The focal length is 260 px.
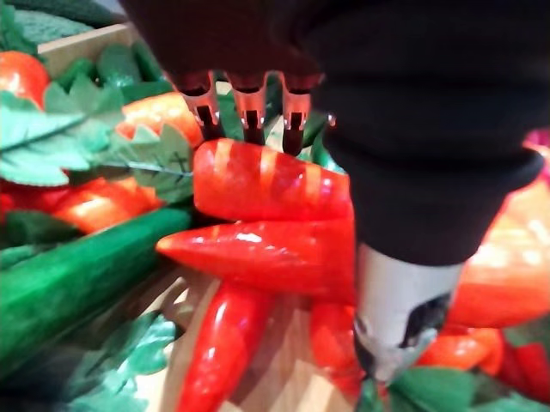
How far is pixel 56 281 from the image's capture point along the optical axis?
3.36 inches

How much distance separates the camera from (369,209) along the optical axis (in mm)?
63

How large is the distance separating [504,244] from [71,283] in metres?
0.150

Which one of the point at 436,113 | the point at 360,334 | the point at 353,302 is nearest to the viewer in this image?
the point at 436,113

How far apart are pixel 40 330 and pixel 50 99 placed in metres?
0.108

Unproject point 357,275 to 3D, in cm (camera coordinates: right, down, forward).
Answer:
(2.3, 1.9, 8.0)

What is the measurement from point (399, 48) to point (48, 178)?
0.139m

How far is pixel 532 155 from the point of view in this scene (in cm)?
5.1

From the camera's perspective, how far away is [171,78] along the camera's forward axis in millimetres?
102

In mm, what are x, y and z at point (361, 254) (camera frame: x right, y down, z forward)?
(23, 12, 75)

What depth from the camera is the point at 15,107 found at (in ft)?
0.386

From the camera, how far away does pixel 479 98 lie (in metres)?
0.042

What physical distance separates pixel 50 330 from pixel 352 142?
108 mm

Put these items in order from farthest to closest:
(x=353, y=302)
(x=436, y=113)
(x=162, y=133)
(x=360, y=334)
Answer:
(x=162, y=133)
(x=353, y=302)
(x=360, y=334)
(x=436, y=113)

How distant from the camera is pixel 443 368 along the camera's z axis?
10.7cm

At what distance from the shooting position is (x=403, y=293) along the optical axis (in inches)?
2.76

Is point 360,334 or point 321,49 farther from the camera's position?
point 360,334

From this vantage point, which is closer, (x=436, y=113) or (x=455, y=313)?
(x=436, y=113)

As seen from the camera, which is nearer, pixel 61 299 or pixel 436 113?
pixel 436 113

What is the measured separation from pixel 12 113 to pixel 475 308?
0.677 feet

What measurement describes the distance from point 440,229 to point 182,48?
8.6 cm

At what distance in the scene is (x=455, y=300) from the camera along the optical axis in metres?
0.093

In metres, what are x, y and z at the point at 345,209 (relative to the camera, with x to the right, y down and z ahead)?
(0.027, -0.002, 0.111)
